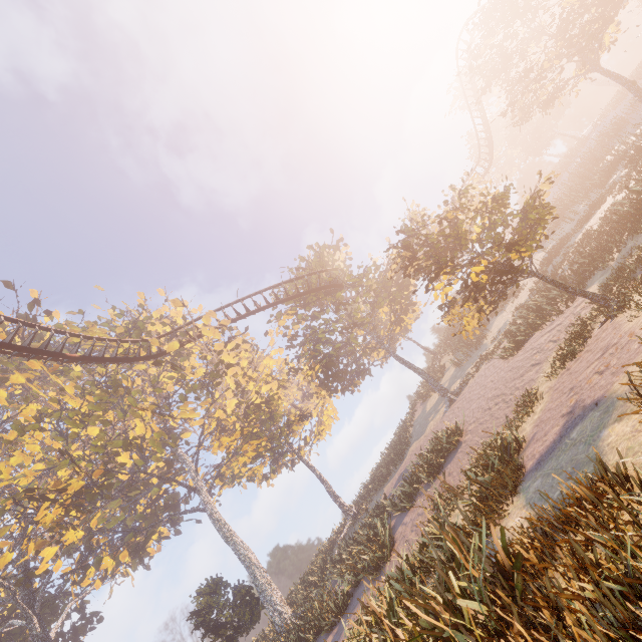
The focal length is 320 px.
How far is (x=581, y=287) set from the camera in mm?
13898

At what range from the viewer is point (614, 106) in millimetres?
41219

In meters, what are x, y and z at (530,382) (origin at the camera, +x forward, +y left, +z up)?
(13.32, -8.68, -2.56)

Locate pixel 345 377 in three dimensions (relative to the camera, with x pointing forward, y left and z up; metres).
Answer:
(31.41, -2.40, -5.55)

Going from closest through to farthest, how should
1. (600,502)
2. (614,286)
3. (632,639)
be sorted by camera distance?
(632,639) → (600,502) → (614,286)

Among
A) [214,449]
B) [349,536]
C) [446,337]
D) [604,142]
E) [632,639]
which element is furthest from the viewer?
[446,337]

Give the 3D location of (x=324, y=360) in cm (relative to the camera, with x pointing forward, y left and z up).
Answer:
(2712, -30, -335)

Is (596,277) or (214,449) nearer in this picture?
(596,277)

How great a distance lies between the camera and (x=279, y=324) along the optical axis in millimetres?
31141

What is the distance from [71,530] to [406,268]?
94.6ft

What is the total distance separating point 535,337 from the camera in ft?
52.3

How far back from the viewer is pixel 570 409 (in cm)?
764

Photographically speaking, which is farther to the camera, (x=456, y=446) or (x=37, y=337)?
(x=37, y=337)

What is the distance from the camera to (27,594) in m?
23.1

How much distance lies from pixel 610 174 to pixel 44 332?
48.8 meters

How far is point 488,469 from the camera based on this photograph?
8961mm

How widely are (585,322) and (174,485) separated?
3724 centimetres

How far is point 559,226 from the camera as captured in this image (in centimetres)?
2966

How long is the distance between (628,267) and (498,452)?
8286mm

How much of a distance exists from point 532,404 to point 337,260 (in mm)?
24814

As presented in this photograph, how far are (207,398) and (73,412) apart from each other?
52.4 ft

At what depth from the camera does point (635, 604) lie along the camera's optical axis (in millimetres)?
2520

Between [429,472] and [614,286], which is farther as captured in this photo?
[429,472]
